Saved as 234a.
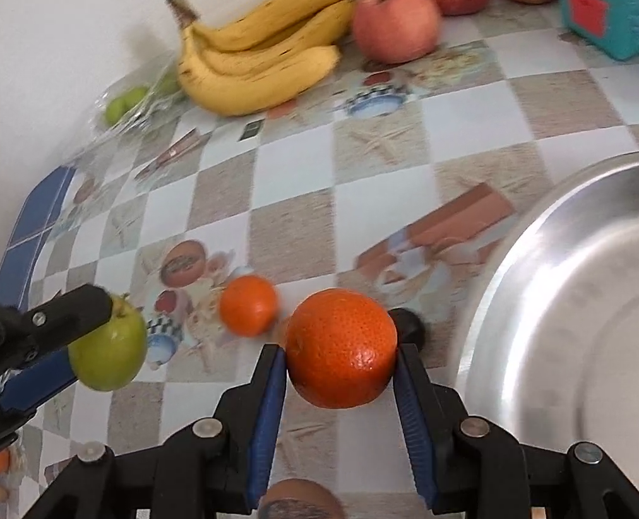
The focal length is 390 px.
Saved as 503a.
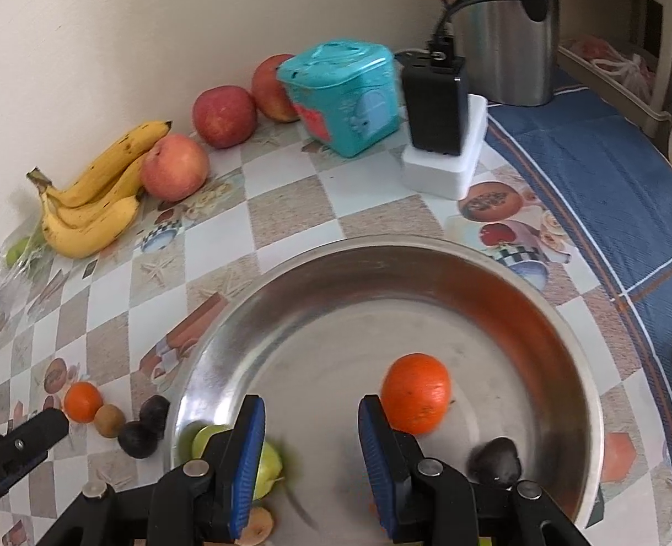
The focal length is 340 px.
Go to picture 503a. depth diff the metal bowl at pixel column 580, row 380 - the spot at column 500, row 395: -0.035m
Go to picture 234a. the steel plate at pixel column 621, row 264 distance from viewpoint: 0.148m
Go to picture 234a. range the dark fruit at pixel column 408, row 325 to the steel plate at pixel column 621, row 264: 0.113m
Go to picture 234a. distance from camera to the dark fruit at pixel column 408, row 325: 0.170m
